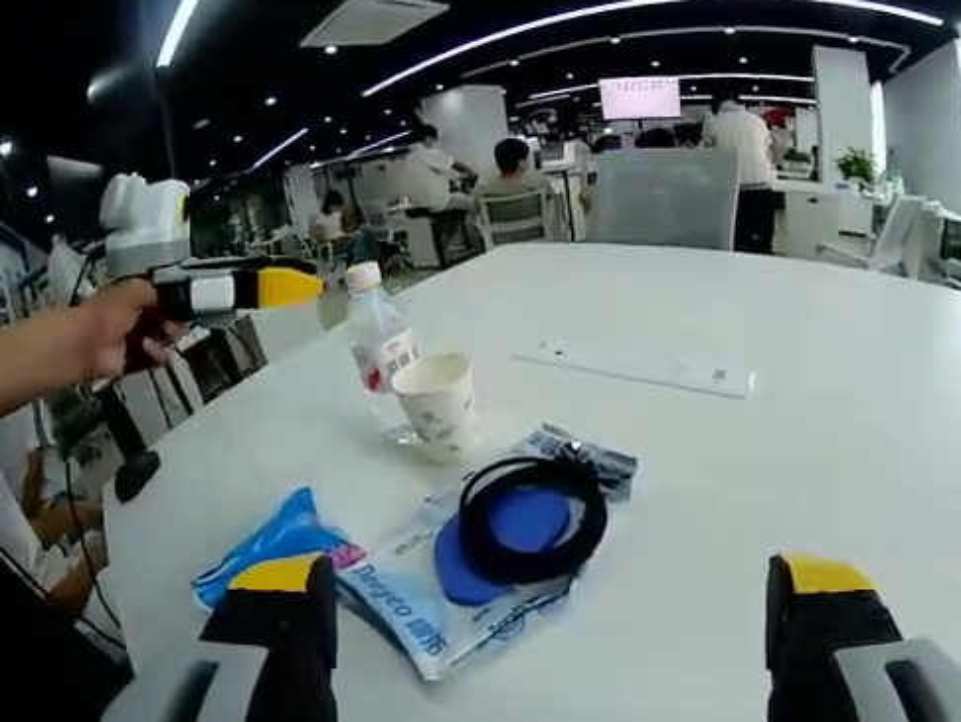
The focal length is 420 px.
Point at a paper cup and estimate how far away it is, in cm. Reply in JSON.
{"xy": [447, 388], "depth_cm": 32.9}
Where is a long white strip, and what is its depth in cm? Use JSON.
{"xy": [534, 22], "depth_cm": 313.9}
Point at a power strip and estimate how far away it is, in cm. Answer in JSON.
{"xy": [700, 376], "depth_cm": 44.3}
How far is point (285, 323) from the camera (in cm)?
193.5
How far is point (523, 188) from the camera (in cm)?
262.7
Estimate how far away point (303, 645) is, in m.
0.061
